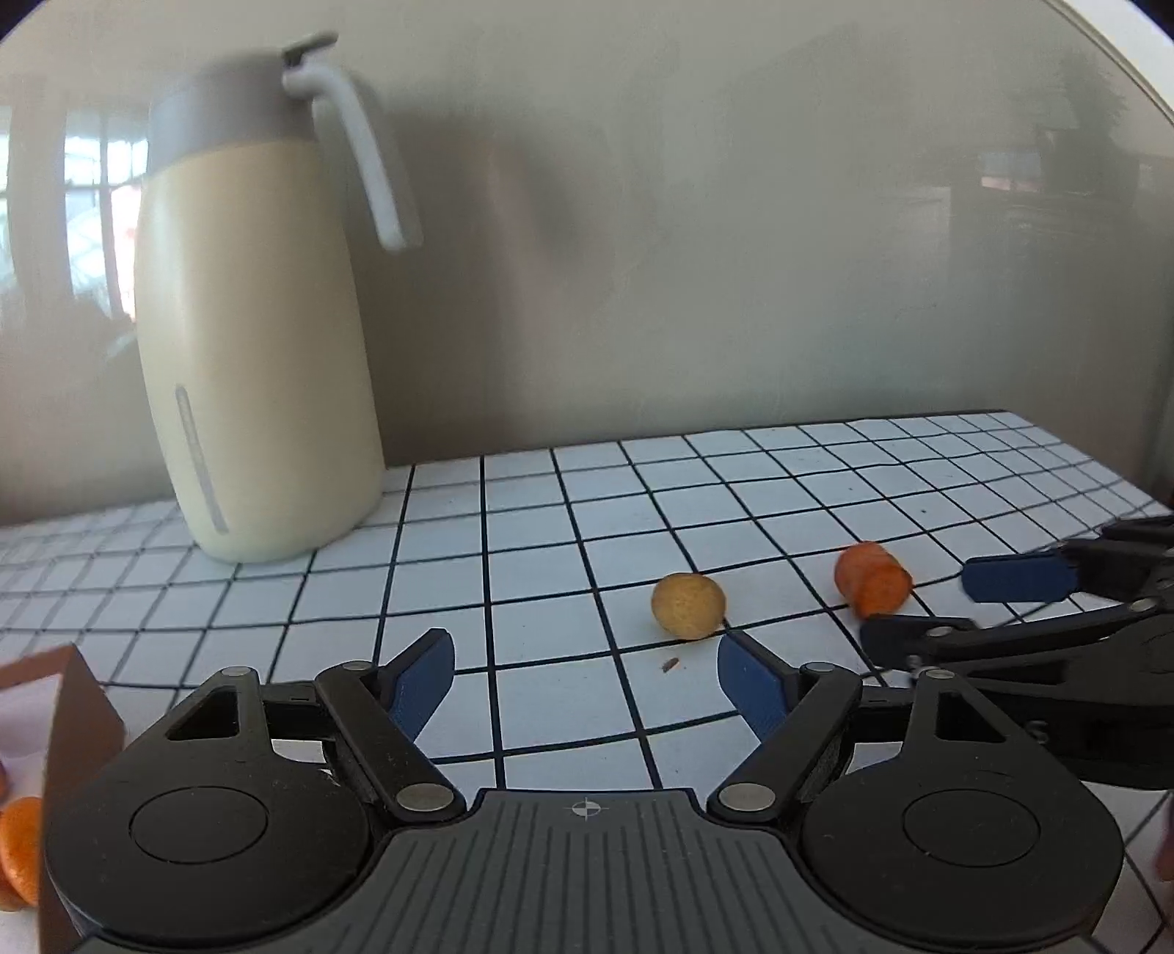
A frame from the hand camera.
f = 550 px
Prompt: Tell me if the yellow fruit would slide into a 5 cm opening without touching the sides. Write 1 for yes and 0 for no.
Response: 1

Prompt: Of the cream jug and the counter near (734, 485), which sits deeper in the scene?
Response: The counter.

